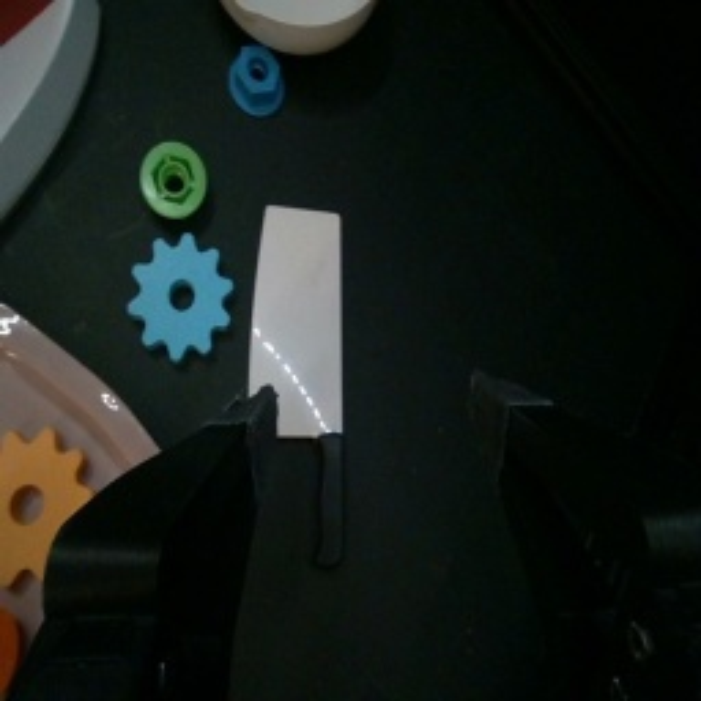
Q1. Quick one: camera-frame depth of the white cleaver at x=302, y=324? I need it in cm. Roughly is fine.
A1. 26cm.

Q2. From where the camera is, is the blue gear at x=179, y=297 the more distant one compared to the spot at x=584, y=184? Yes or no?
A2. no

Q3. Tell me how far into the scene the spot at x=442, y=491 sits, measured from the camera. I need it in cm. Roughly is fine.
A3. Approximately 27cm.

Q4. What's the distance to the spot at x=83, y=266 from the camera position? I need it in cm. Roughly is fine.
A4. It's about 24cm away.

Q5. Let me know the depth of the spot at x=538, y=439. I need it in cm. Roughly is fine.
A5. It's 10cm away.

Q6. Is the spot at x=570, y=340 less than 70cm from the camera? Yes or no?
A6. yes

